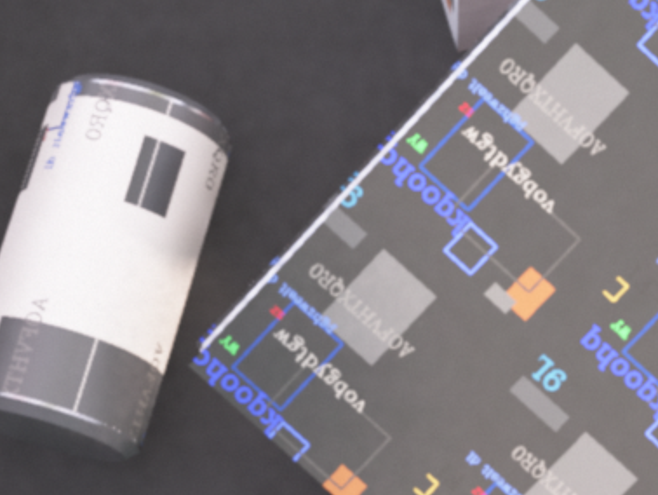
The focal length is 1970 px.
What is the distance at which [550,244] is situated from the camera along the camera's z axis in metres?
0.581

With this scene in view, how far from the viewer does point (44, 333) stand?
64.5 centimetres

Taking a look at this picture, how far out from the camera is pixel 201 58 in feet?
2.439

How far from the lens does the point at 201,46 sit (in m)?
0.745

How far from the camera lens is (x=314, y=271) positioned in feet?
1.912

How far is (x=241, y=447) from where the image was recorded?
697mm

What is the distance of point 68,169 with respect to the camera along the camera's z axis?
66.4 centimetres

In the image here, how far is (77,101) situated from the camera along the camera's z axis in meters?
0.674
